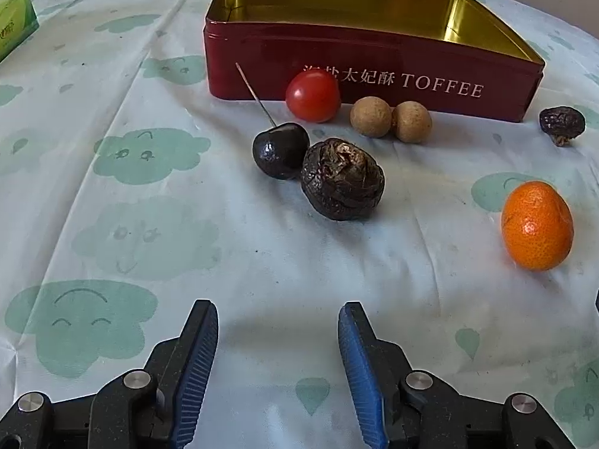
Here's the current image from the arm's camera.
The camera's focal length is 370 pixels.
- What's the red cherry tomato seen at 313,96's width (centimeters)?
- The true width of the red cherry tomato seen at 313,96 is 3.0cm.
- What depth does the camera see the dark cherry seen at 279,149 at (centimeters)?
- The distance from the camera to the dark cherry seen at 279,149 is 16.3cm.
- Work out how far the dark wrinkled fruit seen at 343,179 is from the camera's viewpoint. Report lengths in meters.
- The dark wrinkled fruit seen at 343,179 appears at a camera distance of 0.146m.
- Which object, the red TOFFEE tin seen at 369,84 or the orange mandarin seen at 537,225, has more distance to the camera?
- Between the red TOFFEE tin seen at 369,84 and the orange mandarin seen at 537,225, the one lying at greater depth is the red TOFFEE tin.
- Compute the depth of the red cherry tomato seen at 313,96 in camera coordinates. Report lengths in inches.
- The red cherry tomato seen at 313,96 is at a depth of 7.4in.
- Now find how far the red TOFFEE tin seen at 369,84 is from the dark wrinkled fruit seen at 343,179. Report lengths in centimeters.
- Measured point to point, the dark wrinkled fruit seen at 343,179 and the red TOFFEE tin seen at 369,84 are 9.5cm apart.
